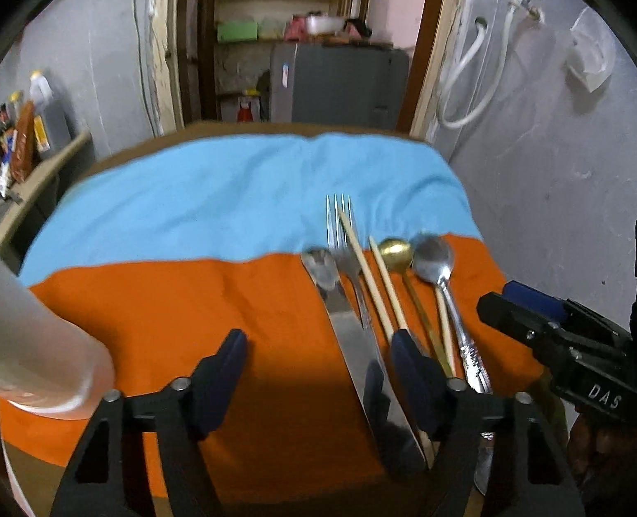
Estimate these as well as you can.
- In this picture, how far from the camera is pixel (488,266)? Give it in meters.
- 0.197 meters.
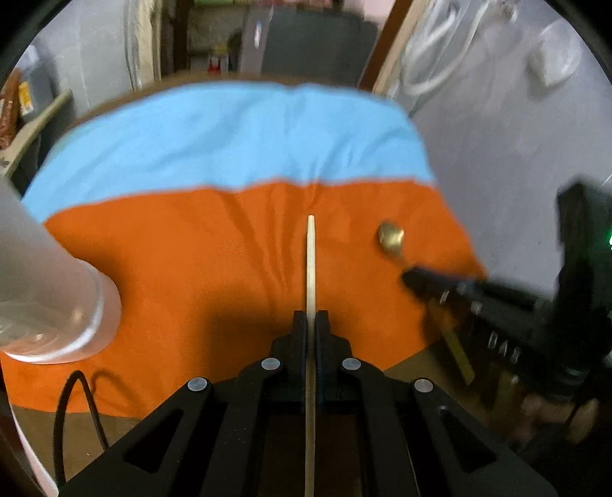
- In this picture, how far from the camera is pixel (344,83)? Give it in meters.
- 0.889 meters.
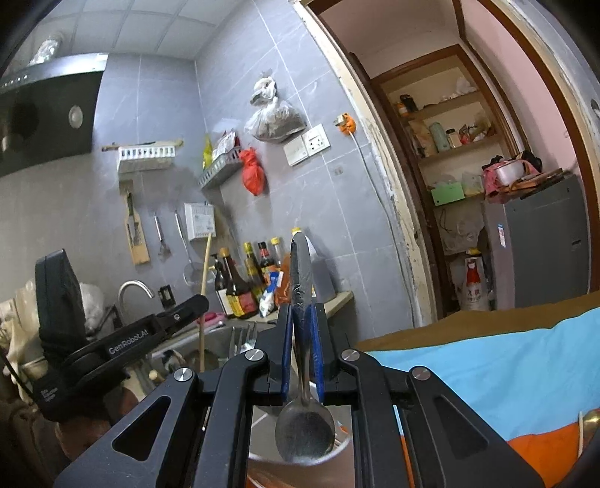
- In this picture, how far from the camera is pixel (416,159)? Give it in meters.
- 1.536 meters.
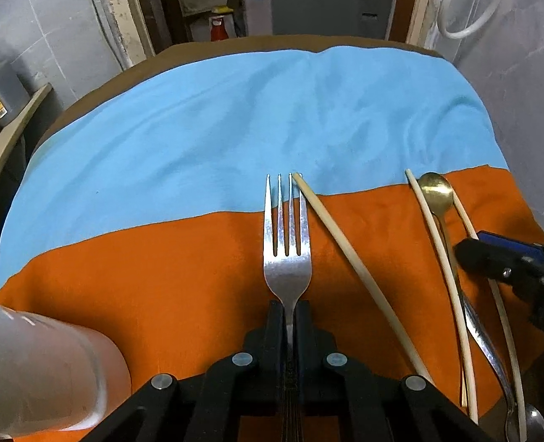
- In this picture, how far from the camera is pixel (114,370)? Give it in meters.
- 0.093 meters.
